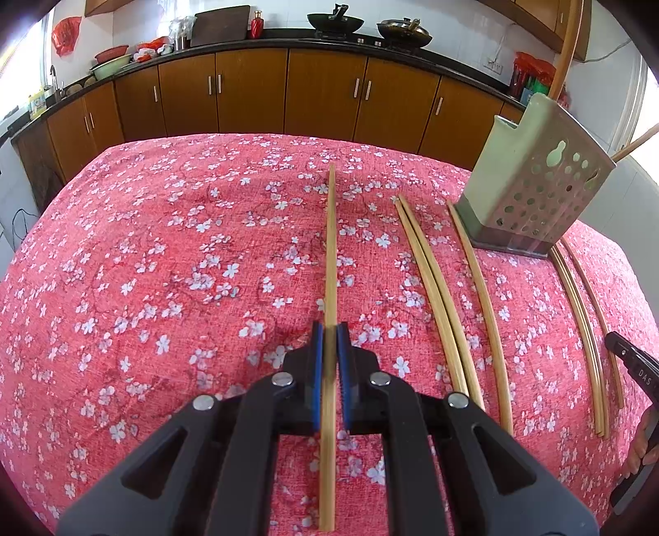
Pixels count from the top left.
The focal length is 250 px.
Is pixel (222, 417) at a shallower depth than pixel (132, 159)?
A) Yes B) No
A) Yes
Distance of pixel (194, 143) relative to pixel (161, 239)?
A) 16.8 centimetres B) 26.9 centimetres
A) 16.8 centimetres
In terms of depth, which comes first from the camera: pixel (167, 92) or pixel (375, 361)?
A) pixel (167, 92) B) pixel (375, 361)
B) pixel (375, 361)
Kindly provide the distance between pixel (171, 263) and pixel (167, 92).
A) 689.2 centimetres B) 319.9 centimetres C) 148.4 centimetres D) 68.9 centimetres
C) 148.4 centimetres
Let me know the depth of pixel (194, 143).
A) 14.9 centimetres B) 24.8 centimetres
B) 24.8 centimetres
